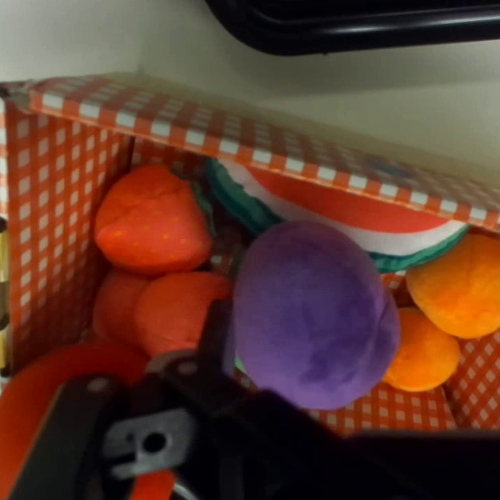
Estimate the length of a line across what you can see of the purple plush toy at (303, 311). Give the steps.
Real size ≈ 7.3 cm
Opposite edges: (235, 278), (394, 355)
Size in the image = √((394 - 235)² + (355 - 278)²) = 177 px
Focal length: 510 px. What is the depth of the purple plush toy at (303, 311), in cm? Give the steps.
Depth = focal length · real size / size in the image = 510 · 7.3 / 177 = 21.0 cm
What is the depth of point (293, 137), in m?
0.21
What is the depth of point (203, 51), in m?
0.24
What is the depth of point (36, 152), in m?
0.18
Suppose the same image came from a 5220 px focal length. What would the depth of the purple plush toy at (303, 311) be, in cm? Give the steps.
Depth = focal length · real size / size in the image = 5220 · 7.3 / 177 = 215.3 cm
